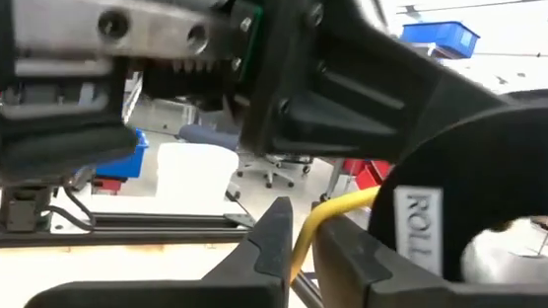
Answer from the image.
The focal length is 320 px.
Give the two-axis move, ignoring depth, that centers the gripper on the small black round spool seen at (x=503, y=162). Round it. 0.04 m to the right and 0.03 m up
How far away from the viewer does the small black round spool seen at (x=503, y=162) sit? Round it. 0.07 m
